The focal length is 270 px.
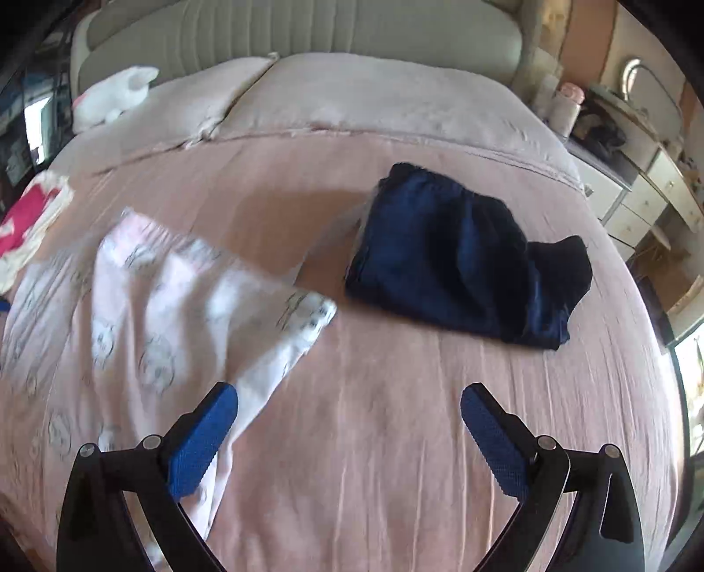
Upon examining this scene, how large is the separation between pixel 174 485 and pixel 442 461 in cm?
14.9

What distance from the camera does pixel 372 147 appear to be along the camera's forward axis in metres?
0.290

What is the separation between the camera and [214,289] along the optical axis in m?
0.180

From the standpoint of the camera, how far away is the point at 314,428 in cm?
14.9

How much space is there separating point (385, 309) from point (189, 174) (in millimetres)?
261

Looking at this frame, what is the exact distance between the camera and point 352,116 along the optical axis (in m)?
0.318

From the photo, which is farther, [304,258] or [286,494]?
[304,258]

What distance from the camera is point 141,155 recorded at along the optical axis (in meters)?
0.264

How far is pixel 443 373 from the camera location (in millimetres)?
170

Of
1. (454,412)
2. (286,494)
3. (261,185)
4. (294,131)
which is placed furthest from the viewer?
(294,131)

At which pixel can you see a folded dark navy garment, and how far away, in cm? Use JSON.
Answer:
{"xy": [462, 260], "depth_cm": 17.6}

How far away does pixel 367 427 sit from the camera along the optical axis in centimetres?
15.1

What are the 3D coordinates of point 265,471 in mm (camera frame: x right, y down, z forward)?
(-51, 98, 134)

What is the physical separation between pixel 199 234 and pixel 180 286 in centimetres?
5.5

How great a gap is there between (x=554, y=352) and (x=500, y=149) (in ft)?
1.001

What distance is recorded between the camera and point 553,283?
0.181m

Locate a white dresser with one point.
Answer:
(638, 194)

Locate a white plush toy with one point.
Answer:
(115, 97)

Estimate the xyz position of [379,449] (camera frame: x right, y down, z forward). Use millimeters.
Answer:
(17, 86, 145)

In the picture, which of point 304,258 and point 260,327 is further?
point 304,258
